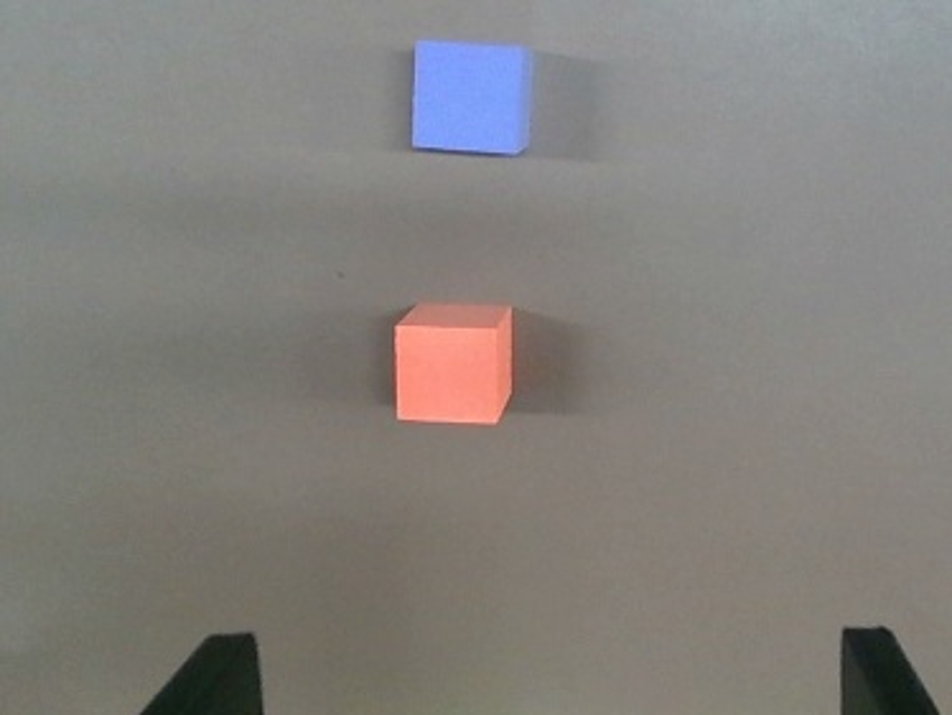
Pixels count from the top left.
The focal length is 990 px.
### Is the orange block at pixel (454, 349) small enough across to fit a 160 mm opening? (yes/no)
yes

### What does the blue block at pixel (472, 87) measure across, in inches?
~2.6 in

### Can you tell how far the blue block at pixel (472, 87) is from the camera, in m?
~0.558 m

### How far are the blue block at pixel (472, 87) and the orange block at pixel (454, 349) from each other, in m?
~0.155 m

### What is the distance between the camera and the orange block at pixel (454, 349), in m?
~0.591 m

